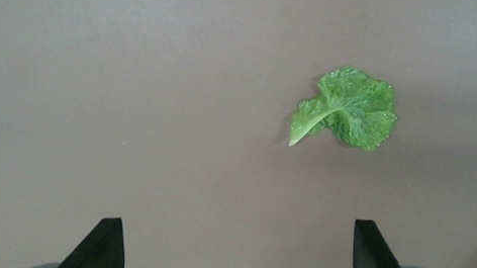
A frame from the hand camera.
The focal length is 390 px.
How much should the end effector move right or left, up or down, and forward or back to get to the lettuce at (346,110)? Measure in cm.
13.5 centimeters to the right / 0.0 centimeters up / 42.8 centimeters forward.
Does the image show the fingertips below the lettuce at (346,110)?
Yes.
